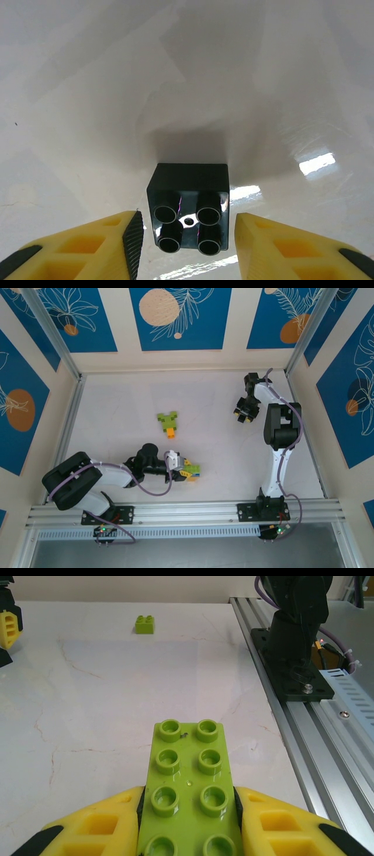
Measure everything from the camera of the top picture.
What's the move from fingertips to the tiny black brick at column 190, row 204, per gripper axis?
Right by 0.0 inches, up by 0.5 inches, back by 0.1 inches

